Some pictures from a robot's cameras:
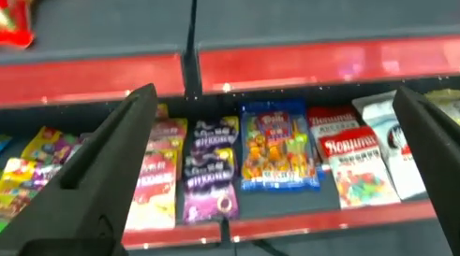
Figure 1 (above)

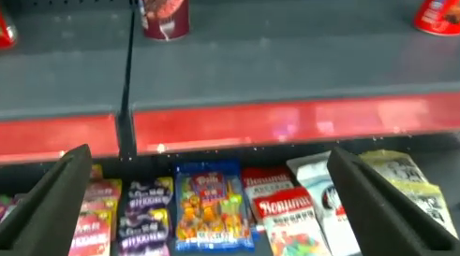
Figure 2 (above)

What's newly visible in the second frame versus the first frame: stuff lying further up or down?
Up.
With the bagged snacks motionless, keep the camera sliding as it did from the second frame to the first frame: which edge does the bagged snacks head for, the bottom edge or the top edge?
The top edge.
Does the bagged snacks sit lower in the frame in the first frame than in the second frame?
No.
